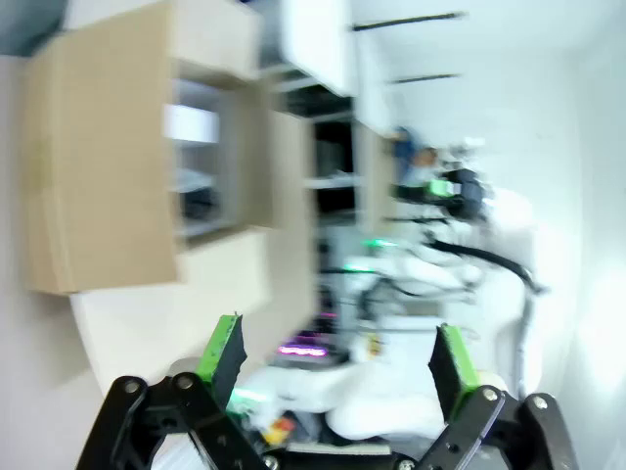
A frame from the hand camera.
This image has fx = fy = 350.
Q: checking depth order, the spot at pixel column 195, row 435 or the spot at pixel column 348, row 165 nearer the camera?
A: spot at pixel column 195, row 435
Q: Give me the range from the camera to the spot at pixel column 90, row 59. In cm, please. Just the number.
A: 25
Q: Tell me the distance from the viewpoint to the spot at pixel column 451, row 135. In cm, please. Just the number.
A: 294
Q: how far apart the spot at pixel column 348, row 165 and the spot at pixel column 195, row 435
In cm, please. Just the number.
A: 274
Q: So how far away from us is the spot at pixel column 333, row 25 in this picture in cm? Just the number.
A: 127
